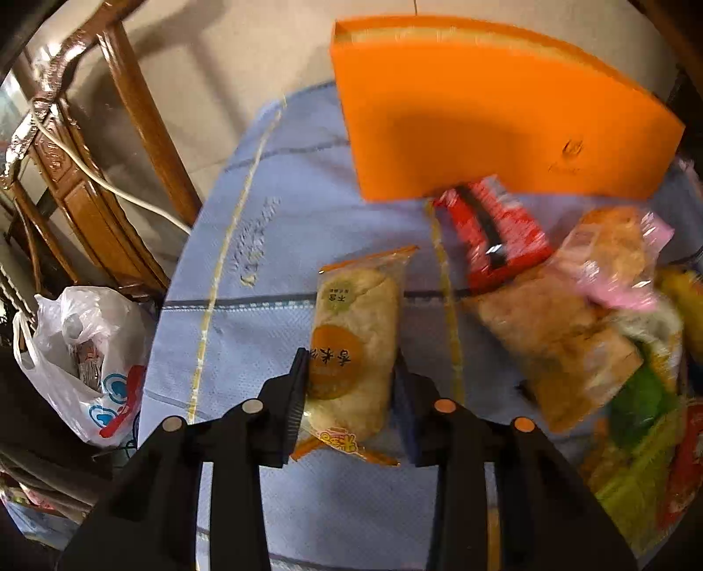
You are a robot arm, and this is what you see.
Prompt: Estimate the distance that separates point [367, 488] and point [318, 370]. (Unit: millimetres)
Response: 66mm

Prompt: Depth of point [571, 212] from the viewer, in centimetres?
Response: 15.2cm

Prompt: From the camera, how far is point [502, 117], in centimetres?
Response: 11.3cm

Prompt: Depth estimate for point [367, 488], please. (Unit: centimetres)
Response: 10.4cm

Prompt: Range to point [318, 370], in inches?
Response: 4.2in

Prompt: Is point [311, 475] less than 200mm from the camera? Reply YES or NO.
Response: YES

